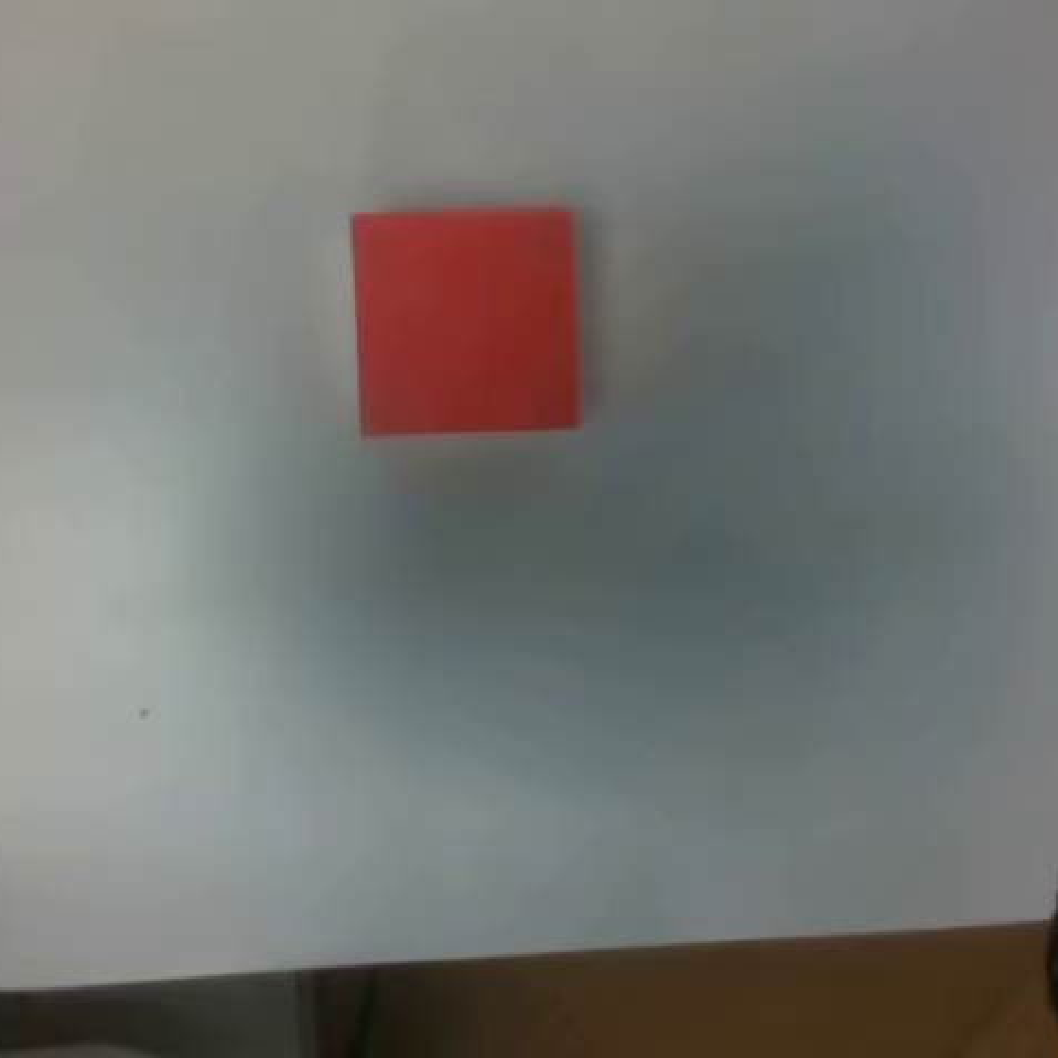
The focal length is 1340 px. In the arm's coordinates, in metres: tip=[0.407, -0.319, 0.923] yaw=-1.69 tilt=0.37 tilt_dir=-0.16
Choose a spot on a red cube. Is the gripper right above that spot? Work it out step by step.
Red cube: at (466, 292)
Spot straight below the gripper: (420, 651)
Error right in the picture ≈ 0.006 m
Error up in the picture ≈ 0.068 m
Picture right, in the arm's axes = (cos(yaw), sin(yaw)) = (cos(-1.69), sin(-1.69)) = (-0.119, -0.993)
Picture up, in the arm's axes = (-sin(yaw), cos(yaw)) = (0.993, -0.119)
Move = error right × picture right + error up × picture up = 0.006 × (-0.119, -0.993) + 0.068 × (0.993, -0.119) = (0.067, -0.014) m
Goal = tip + move = (0.407, -0.319) + (0.067, -0.014) = (0.474, -0.333) m
Distance to move = √(0.067² + (-0.014)²) = 0.068 m
Lined up (within 0.02 m)? 0.068 ≥ 0.02, so no
